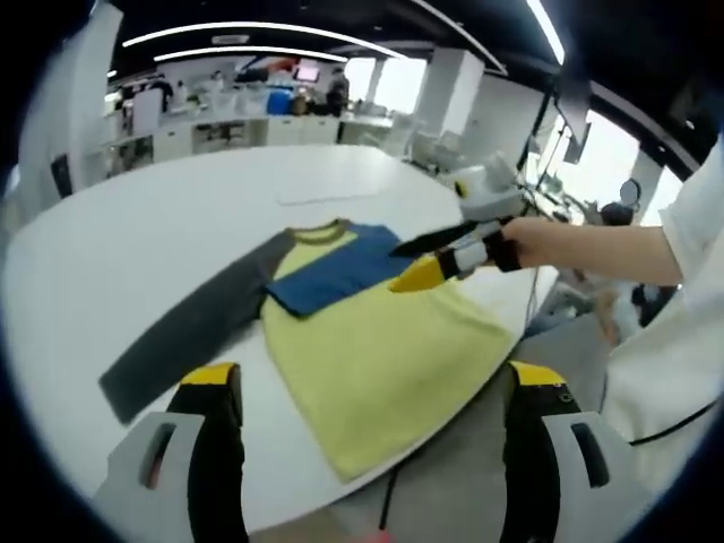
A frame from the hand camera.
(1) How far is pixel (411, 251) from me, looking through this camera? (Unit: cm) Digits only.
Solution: 34.7
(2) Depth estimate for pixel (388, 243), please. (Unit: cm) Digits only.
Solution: 52.3
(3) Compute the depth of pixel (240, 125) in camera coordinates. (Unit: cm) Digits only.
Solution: 333.1
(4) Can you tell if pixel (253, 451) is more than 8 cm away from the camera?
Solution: Yes.
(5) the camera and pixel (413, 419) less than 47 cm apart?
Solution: Yes.
